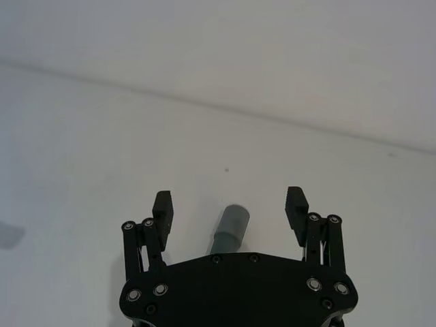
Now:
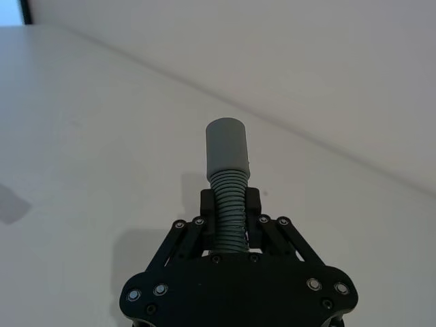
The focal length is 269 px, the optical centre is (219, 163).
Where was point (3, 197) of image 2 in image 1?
out of view
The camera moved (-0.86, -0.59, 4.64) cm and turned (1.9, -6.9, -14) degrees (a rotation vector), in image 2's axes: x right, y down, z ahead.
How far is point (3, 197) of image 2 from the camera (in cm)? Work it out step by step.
Same point in image 1: out of view, so can't triangulate
Depth by eye ≈ 28.3 cm
